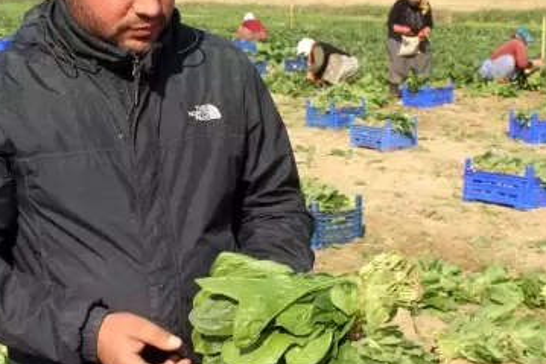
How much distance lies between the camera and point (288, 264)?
94.2 inches

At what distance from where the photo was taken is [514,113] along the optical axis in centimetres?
1357

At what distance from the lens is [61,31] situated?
6.99 feet

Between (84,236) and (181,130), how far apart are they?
0.36 meters

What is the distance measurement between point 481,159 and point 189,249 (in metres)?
8.43

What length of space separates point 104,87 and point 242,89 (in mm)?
398

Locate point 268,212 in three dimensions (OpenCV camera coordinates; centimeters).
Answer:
(-1, 8, 247)

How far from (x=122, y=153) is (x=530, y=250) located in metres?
7.02

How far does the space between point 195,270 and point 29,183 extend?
47cm

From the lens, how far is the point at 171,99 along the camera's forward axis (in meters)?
2.23

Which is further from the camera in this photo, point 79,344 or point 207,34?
point 207,34

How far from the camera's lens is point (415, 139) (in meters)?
12.7

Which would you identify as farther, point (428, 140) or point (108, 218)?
point (428, 140)

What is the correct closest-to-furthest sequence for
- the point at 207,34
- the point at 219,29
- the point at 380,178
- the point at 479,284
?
the point at 207,34
the point at 479,284
the point at 380,178
the point at 219,29

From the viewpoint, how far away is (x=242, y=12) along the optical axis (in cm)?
4876

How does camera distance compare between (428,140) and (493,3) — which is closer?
(428,140)

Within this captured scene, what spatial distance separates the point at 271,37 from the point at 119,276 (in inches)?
1093

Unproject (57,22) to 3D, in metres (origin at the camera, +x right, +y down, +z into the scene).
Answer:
(-0.53, -0.40, 2.15)

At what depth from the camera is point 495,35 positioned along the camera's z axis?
102ft

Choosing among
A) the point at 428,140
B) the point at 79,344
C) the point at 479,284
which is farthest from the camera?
the point at 428,140

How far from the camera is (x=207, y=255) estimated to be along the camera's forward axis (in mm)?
2255

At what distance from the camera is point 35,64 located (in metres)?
2.14

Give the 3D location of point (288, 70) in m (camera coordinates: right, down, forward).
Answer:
(0.34, -2.49, 19.86)
